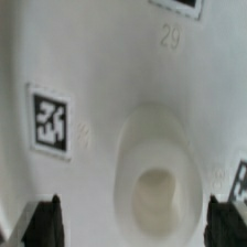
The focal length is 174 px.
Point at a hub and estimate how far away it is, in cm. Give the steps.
Pixel: (154, 165)
Endpoints: (116, 175), (198, 175)
Span in the image = 198 − 116 = 82 px
True span ≈ 3.9 cm
Distance from the camera = focal length × true span / span in the image = 174 × 3.9 / 82 = 8.3 cm
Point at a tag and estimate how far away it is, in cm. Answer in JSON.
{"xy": [51, 121], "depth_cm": 10.8}
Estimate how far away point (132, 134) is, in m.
0.087
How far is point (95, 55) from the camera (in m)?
0.095
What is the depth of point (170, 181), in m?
0.100
